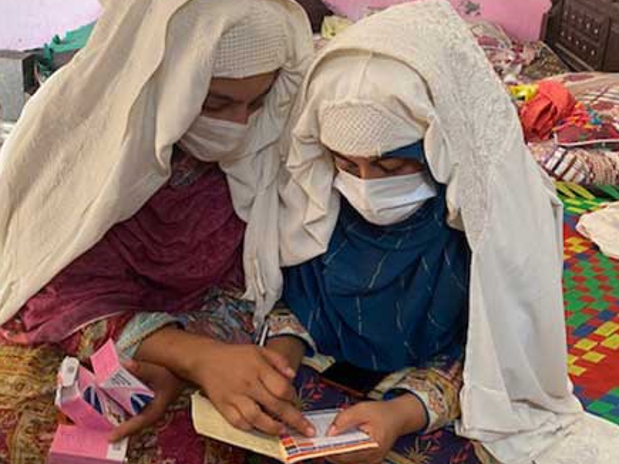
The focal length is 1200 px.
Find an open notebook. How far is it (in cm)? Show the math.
Pixel: (279, 444)
Opposite edges: (192, 422), (376, 446)
Span in the image = sqrt((376 - 192)^2 + (446 - 422)^2) = 186 px
True span ≈ 28.6 cm
Depth = focal length * true span / span in the image = 1200 * 28.6 / 186 = 184.5 cm
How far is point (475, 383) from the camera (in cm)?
193.6
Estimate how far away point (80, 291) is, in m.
1.992
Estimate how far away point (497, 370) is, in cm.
193.4
